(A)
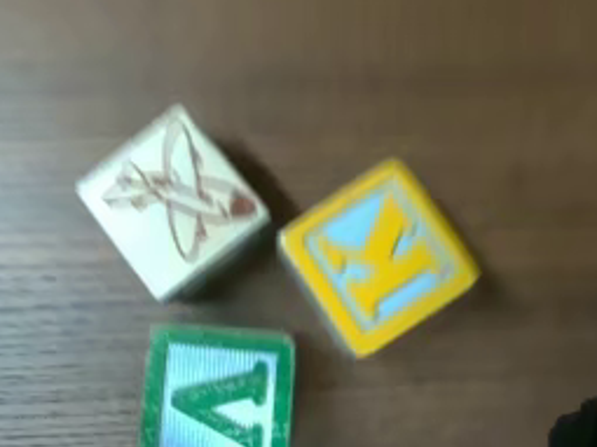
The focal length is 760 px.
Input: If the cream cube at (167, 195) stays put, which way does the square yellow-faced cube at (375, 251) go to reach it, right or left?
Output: Left
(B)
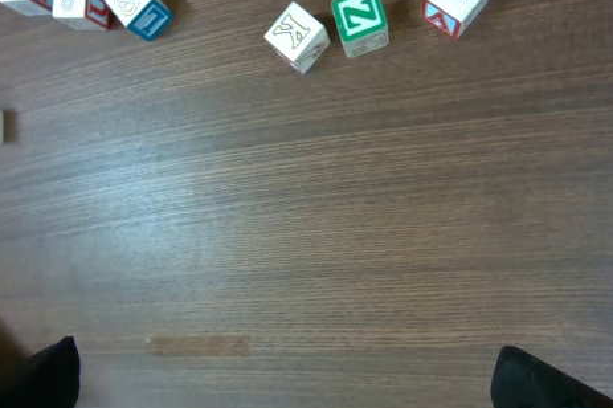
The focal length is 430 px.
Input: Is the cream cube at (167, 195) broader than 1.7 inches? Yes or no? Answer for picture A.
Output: No
